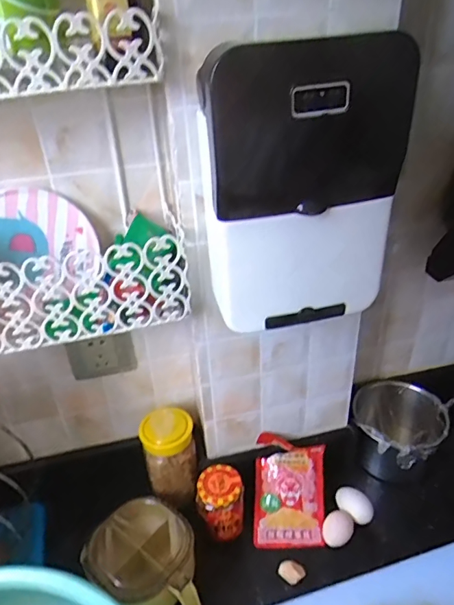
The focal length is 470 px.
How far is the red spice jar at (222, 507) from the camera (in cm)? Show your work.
Edges: (220, 463), (218, 540)
True span ≈ 12.0 cm
Apparent span = √((220 − 218)² + (540 − 463)²) = 77 px
Distance = focal length × true span / apparent span = 470 × 12.0 / 77 = 73.2 cm
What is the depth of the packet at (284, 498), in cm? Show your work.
Edges: (273, 433), (271, 549)
True span ≈ 18.8 cm
Apparent span = √((273 − 271)² + (549 − 433)²) = 116 px
Distance = focal length × true span / apparent span = 470 × 18.8 / 116 = 76.2 cm
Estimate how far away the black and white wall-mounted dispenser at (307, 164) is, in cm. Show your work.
Edges: (303, 38), (303, 324)
True span ≈ 30.6 cm
Apparent span = 324 − 38 = 286 px
Distance = focal length × true span / apparent span = 470 × 30.6 / 286 = 50.3 cm
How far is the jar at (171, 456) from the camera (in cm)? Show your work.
Edges: (165, 406), (175, 505)
True span ≈ 15.8 cm
Apparent span = √((175 − 165)² + (505 − 406)²) = 100 px
Distance = focal length × true span / apparent span = 470 × 15.8 / 100 = 74.3 cm
